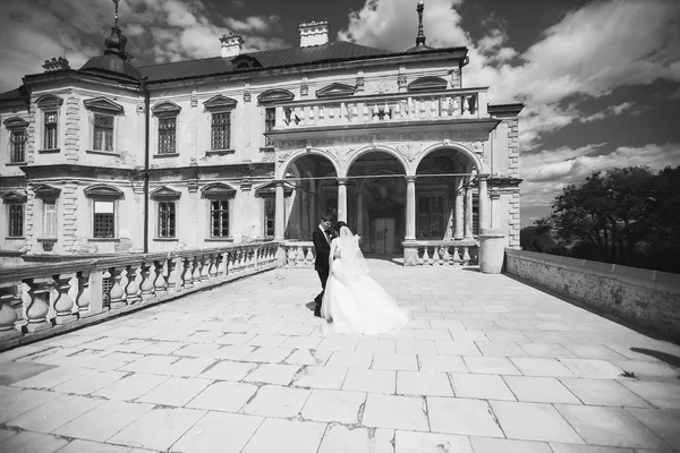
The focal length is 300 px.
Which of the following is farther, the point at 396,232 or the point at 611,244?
the point at 611,244

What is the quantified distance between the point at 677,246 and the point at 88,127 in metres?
45.2

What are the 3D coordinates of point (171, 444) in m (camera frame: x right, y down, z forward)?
(-1.20, 1.55, 2.14)

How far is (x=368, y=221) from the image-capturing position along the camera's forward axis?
60.5 ft

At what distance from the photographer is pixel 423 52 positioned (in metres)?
16.4

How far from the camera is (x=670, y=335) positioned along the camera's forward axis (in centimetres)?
420

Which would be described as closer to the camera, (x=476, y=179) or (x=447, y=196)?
(x=476, y=179)

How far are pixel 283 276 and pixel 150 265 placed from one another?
447 cm

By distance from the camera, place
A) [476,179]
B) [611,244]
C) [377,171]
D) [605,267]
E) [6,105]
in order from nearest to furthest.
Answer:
[605,267], [476,179], [377,171], [6,105], [611,244]

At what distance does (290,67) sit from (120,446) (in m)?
19.4

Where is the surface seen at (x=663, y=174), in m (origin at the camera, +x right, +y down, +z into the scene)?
(33.57, -5.35, 31.17)

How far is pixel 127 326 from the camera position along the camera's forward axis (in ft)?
16.1

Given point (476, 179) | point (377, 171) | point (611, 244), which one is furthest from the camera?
point (611, 244)

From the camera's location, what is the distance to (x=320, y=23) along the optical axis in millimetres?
21391

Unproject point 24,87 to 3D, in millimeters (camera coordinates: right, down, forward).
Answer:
(-21650, -9523, 20609)

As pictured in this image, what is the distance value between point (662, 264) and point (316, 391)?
2946 centimetres

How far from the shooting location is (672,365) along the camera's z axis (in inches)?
131

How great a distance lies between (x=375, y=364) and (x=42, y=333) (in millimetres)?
4689

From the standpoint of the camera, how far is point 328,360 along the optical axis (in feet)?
11.5

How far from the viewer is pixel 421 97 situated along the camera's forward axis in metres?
12.7

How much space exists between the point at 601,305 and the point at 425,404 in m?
5.32

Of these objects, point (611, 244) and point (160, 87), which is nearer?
point (160, 87)

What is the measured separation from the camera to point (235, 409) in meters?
2.54
